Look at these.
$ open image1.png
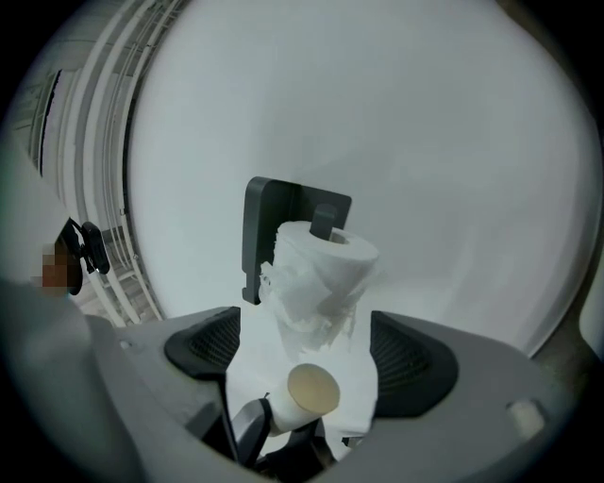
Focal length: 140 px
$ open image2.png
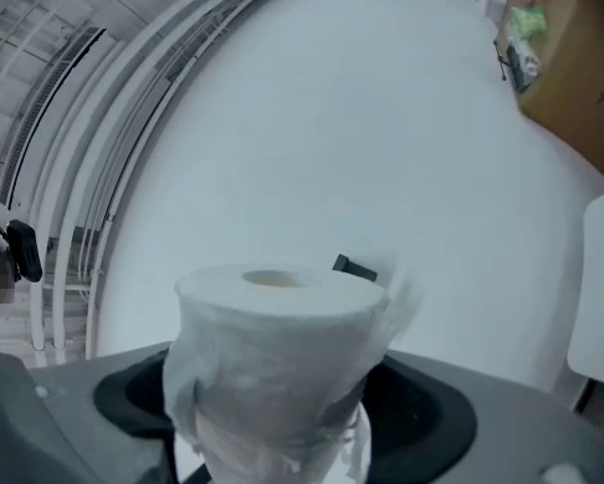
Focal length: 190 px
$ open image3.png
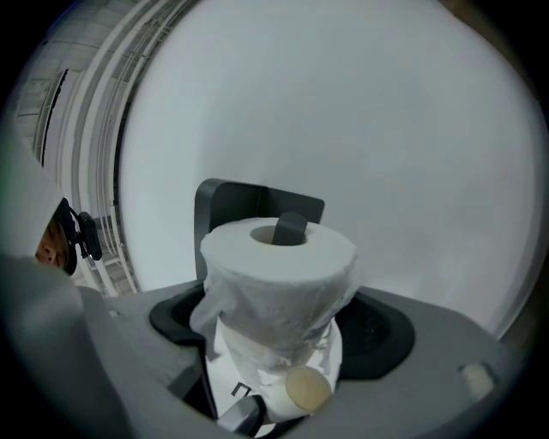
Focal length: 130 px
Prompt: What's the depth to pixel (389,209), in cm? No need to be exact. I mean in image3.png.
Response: About 14 cm.

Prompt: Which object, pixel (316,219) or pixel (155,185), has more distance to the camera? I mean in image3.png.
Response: That would be pixel (155,185).

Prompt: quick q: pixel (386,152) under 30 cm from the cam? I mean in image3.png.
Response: Yes

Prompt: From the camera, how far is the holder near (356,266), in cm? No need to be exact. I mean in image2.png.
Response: The depth is 50 cm.

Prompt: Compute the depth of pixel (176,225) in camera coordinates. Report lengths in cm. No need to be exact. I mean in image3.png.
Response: 32 cm from the camera.

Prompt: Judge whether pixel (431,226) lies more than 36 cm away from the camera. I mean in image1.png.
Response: No

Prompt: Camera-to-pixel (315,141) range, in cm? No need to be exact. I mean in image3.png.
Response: It's roughly 16 cm from the lens.

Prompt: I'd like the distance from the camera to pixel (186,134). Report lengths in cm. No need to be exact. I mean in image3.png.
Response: I'd say 25 cm.

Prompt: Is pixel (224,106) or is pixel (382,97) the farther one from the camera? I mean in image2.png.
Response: Probably pixel (224,106).

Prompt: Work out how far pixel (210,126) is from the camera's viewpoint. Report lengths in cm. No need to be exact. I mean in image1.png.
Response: 25 cm, roughly.

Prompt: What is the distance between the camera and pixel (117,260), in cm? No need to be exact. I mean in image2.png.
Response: It's 94 cm away.

